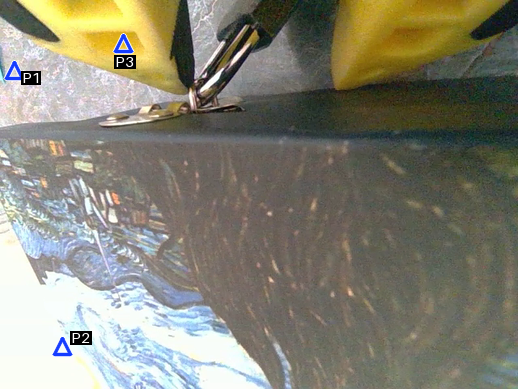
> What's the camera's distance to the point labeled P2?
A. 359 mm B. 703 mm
A
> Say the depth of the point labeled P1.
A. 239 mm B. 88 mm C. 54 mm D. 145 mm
A
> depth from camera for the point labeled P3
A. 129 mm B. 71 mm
B
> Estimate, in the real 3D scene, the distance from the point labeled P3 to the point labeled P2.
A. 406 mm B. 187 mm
A
